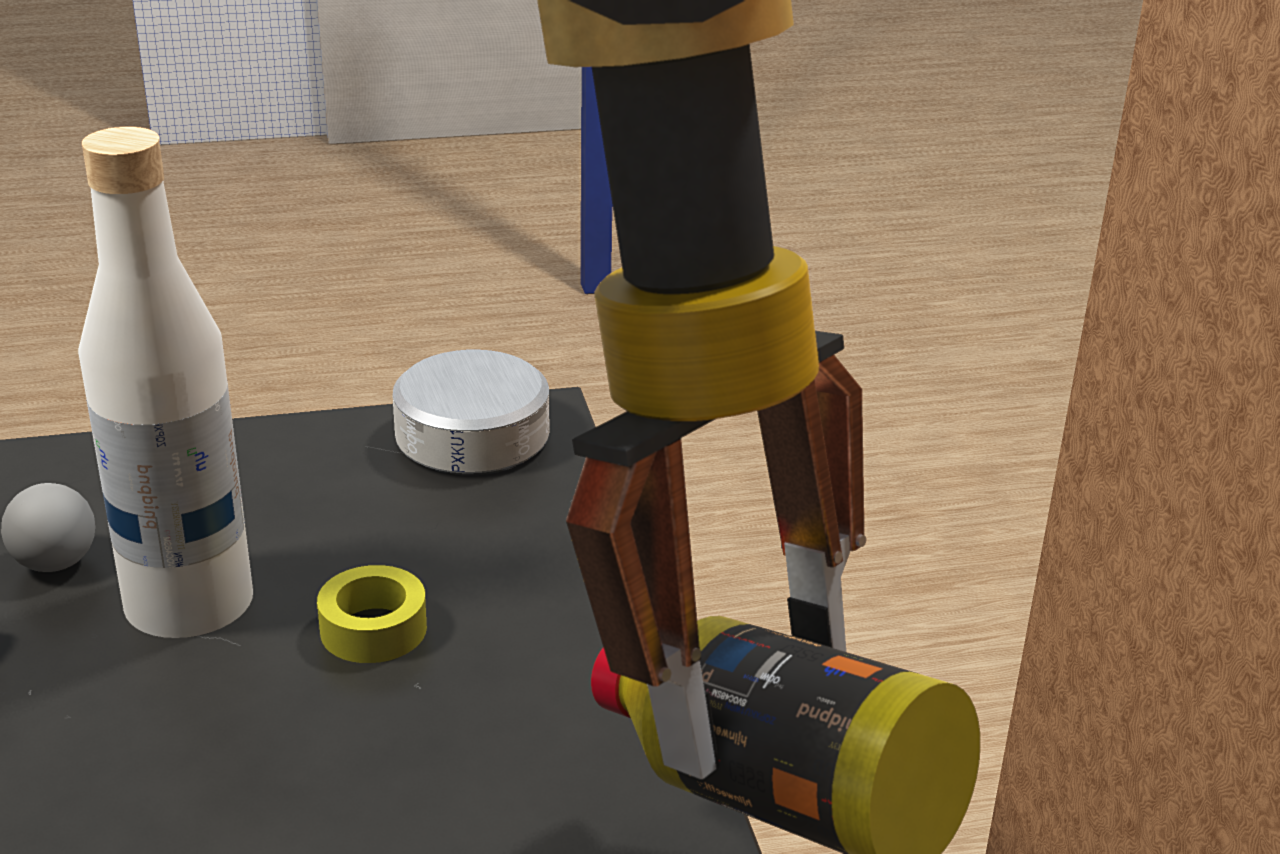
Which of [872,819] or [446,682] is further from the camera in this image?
[446,682]

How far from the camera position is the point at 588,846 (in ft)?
2.135

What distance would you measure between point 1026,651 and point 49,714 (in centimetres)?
70.2

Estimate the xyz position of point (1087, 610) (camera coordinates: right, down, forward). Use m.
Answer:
(0.292, 0.120, 1.069)

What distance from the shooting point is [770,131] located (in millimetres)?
3453

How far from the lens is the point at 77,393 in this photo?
2.459 m

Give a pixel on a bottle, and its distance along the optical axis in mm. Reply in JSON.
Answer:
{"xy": [821, 740], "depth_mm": 539}

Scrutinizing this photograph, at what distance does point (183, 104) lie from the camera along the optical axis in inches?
128.77

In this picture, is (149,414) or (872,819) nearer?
(872,819)

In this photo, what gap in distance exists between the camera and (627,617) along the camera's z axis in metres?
0.524

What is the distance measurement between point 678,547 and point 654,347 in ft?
0.218

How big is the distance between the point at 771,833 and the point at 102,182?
1.237 metres

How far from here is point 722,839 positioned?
656 millimetres

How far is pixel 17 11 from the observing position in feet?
13.213

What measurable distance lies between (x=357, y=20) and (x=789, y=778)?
2.881 meters

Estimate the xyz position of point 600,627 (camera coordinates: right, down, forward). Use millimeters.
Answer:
(-13, 66, 538)

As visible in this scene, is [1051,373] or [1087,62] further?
[1087,62]

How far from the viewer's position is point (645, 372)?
1.700 feet
